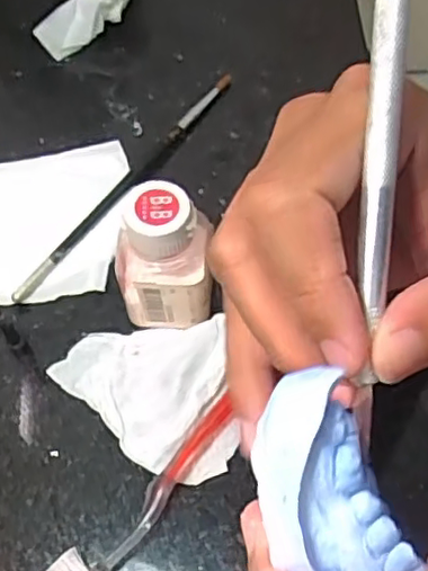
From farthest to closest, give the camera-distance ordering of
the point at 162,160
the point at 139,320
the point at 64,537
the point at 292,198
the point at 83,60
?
the point at 83,60 > the point at 162,160 > the point at 139,320 > the point at 64,537 > the point at 292,198

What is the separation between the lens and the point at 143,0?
1.562ft

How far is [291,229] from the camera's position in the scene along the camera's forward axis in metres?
0.158

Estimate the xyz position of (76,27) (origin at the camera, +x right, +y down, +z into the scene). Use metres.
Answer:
(-0.080, -0.149, 0.445)

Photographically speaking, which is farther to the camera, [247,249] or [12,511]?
[12,511]

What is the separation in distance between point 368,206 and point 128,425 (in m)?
0.189

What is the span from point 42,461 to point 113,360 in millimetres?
58

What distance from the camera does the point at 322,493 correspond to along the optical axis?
5.58 inches

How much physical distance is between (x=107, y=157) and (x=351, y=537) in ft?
1.029

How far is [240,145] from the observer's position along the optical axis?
16.48 inches

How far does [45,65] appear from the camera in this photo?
1.485 ft

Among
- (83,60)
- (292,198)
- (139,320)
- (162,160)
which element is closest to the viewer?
(292,198)

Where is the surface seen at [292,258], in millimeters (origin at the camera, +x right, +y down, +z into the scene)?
(18, -6, 160)

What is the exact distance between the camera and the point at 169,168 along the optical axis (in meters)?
0.410

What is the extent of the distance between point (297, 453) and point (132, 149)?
302 mm

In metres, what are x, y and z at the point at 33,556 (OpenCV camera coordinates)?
(-0.080, 0.118, 0.288)

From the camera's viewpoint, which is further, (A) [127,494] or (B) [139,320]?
(B) [139,320]

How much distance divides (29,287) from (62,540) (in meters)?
0.130

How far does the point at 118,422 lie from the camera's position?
0.320m

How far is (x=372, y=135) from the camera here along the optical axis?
0.167 metres

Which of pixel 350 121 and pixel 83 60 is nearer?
pixel 350 121

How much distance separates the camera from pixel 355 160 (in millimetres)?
167
